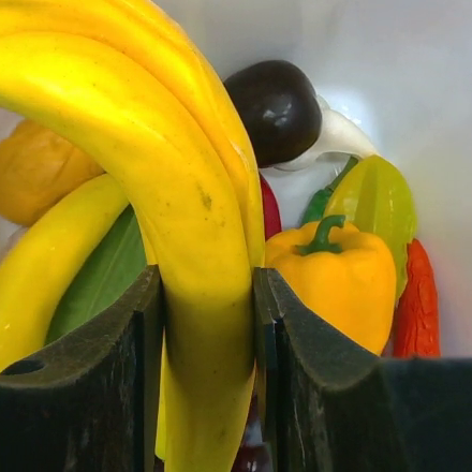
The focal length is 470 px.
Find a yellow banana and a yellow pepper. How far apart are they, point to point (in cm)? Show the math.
Yellow banana: pixel (39, 267), depth ≈ 22.0 cm
Yellow pepper: pixel (333, 262), depth ≈ 24.0 cm
Offset across the image ≈ 14.4 cm
Depth offset = 24.0 − 22.0 = 2.0 cm
Total distance = √(offset across the image² + depth offset²) = √(14.4² + 2.0²) = 14.5 cm
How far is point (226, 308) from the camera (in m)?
0.124
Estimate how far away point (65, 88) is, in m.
0.105
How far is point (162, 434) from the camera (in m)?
0.142
